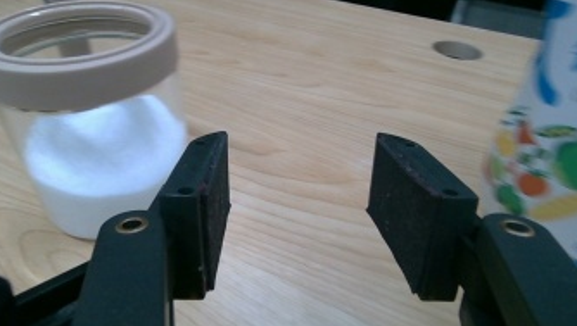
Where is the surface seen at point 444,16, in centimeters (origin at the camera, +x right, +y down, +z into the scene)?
(63.8, -60.2, 154.1)

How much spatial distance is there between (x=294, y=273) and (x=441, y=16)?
165.5cm

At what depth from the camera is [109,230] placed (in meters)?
0.068

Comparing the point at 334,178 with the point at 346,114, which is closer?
the point at 334,178

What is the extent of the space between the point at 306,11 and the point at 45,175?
38.2 centimetres

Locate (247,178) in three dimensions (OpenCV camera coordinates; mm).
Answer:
(-24, 9, 222)

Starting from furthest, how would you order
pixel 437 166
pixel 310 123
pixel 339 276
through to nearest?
pixel 310 123, pixel 339 276, pixel 437 166

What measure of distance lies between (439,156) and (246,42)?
0.224 metres

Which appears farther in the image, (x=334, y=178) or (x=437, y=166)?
(x=334, y=178)

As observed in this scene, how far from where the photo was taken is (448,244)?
0.253 ft

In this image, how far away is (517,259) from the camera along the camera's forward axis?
62 mm

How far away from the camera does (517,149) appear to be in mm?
149

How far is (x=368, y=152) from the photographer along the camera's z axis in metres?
0.248

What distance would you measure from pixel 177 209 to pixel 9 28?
0.140 metres

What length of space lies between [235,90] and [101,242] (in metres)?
0.248

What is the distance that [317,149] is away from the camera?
0.814ft

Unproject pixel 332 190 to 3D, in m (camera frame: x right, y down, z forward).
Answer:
(0.025, 0.016, 0.218)

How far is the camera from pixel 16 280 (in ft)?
0.529

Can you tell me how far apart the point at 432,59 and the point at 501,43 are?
10.2 cm

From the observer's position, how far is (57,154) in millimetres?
146

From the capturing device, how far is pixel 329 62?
0.351 meters

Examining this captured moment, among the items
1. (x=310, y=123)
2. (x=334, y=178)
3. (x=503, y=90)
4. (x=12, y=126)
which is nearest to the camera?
(x=12, y=126)

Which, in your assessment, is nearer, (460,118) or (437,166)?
(437,166)
